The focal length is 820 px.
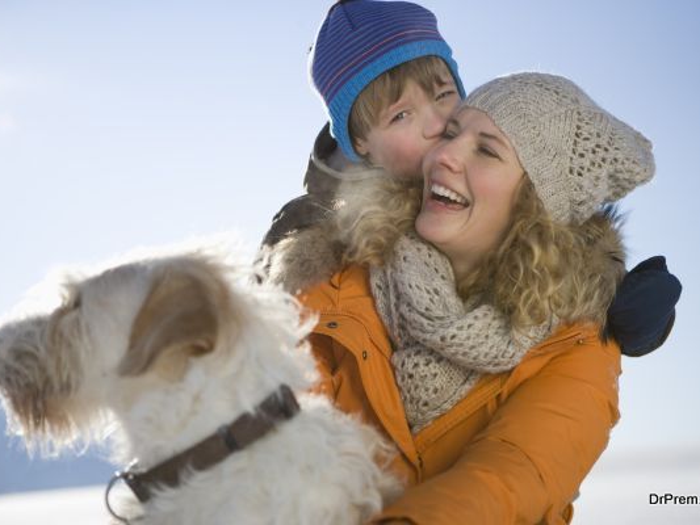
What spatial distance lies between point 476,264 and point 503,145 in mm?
586

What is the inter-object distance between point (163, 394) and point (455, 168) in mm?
1656

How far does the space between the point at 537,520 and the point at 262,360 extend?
1.23 metres

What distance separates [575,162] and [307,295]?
1302 millimetres

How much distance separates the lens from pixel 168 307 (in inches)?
93.5

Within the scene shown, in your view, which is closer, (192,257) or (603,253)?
(192,257)

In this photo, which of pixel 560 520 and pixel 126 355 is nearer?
pixel 126 355

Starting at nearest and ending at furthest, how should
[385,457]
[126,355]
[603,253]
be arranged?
[126,355] → [385,457] → [603,253]

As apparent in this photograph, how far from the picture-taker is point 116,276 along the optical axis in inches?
101

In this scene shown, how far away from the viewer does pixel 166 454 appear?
247 cm

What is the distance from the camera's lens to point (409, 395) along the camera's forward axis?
11.3 feet

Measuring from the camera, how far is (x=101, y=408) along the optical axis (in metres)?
2.60

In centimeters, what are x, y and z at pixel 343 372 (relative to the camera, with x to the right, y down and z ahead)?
(-3, 48, 357)

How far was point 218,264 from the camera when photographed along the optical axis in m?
2.59

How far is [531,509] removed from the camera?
9.29 feet

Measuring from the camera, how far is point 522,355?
10.8ft

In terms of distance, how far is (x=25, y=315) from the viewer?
264 cm

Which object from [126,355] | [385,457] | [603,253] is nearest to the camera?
[126,355]

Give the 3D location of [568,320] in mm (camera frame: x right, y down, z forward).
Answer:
(888, 238, 3326)

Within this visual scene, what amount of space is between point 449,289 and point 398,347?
14.3 inches

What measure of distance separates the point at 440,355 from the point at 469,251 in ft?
1.71

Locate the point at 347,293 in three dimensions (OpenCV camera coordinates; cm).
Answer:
(-1, 14, 371)

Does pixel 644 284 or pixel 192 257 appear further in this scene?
pixel 644 284
